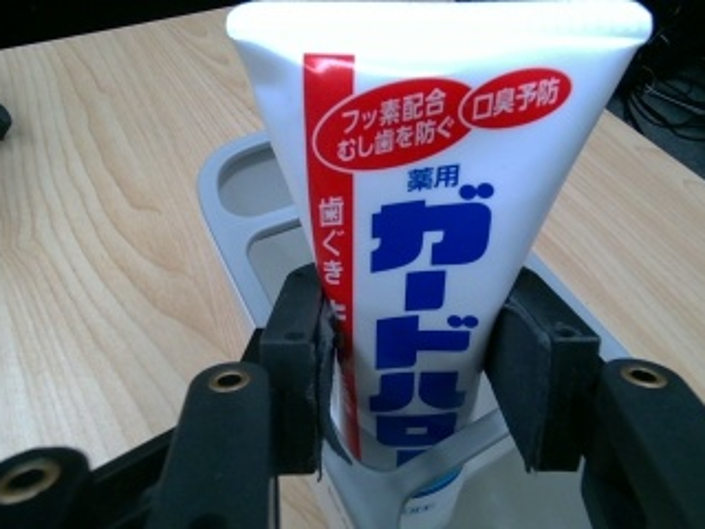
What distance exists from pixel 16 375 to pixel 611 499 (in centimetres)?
24.9

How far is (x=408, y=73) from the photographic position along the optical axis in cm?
5.6

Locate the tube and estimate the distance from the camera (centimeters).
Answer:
(432, 210), 6.9 centimeters

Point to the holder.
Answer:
(236, 210)

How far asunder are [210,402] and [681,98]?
83.20 inches

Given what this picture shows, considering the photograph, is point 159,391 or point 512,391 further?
point 159,391

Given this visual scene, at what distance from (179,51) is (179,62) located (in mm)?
17

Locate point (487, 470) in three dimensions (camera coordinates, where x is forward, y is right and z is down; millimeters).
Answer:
(204, 59, 89)

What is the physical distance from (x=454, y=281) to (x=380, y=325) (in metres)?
0.015

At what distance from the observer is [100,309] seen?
0.247 meters

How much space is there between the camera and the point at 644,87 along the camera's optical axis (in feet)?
5.491

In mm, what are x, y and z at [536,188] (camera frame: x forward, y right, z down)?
(67, 26, -11)

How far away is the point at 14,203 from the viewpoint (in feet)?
0.945

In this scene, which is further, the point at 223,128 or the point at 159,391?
the point at 223,128

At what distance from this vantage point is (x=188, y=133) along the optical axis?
33.3 centimetres

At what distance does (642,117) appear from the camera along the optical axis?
1.602m

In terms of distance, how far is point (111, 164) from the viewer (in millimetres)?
311

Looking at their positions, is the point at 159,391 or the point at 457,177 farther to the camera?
the point at 159,391

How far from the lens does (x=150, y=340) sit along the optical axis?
238mm
